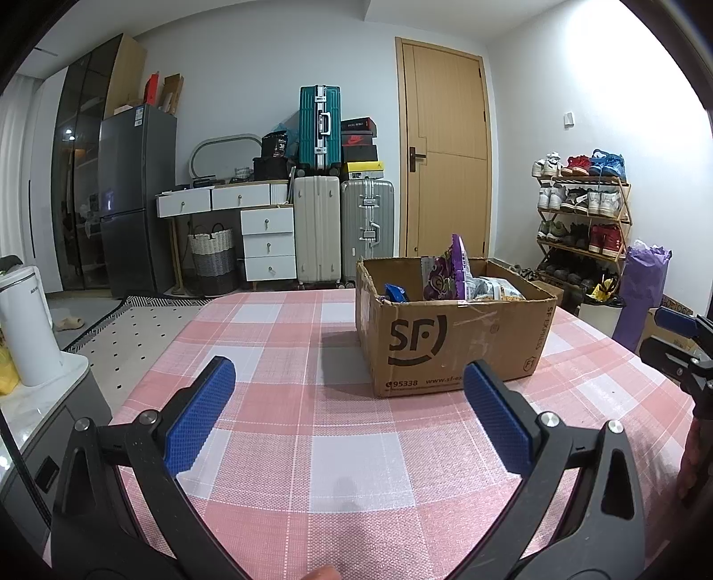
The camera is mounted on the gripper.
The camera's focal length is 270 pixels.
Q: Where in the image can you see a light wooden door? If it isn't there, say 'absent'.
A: 445,156
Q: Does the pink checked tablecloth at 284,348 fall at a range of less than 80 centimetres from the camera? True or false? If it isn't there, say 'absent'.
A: True
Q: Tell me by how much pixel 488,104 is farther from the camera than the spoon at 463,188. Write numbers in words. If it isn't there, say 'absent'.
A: absent
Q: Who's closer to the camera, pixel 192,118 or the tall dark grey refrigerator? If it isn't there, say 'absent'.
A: The tall dark grey refrigerator
